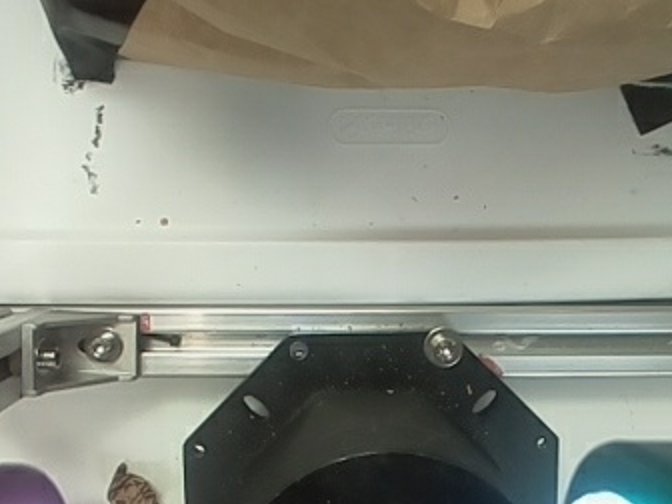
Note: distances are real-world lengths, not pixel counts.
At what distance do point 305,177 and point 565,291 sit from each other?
0.378ft

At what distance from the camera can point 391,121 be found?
0.888 feet

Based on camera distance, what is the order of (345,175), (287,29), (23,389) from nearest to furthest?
1. (287,29)
2. (23,389)
3. (345,175)

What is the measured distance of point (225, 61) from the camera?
21.4 centimetres

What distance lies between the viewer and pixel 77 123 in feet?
0.86

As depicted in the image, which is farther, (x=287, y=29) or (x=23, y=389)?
(x=23, y=389)

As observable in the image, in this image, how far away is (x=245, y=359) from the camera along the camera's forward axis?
0.27 m

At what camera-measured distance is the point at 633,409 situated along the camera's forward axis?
283mm

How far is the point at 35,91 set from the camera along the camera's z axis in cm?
26.2

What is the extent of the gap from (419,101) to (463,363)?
107 mm

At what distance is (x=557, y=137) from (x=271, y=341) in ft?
0.47

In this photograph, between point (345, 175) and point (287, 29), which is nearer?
point (287, 29)

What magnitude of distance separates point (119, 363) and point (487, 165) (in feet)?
0.56

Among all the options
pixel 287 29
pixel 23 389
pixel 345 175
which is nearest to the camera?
pixel 287 29

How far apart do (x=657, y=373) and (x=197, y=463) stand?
0.19 meters

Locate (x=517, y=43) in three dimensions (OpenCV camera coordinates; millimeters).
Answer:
(41, -47, 152)

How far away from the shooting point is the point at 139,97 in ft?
0.87

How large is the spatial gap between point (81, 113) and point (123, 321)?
86mm

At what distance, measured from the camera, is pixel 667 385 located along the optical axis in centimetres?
28.3

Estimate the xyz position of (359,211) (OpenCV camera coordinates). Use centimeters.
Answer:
(0.9, -1.7, 27.0)

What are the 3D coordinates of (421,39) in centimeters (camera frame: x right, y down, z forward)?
(1.9, -4.9, 15.2)

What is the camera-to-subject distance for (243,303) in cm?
26.8
